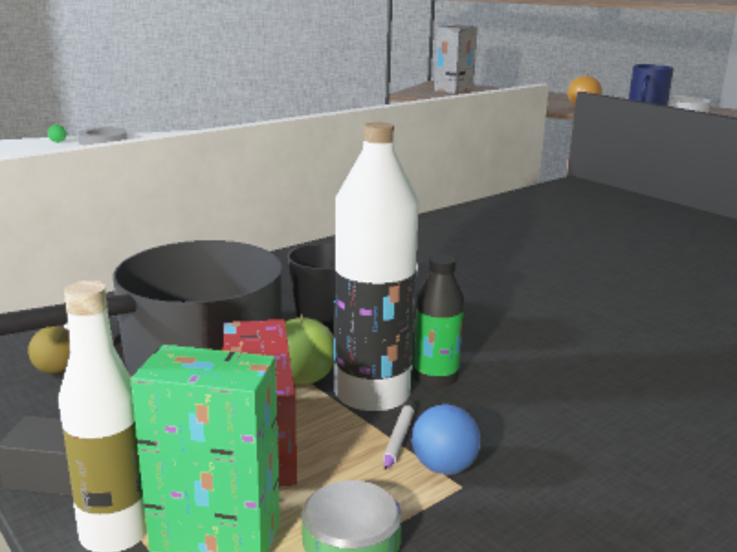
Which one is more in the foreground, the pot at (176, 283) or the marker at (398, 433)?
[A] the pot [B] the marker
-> [B] the marker
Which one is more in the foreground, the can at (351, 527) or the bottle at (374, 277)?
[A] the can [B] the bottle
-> [A] the can
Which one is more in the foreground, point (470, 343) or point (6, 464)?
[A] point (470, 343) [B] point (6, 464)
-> [B] point (6, 464)
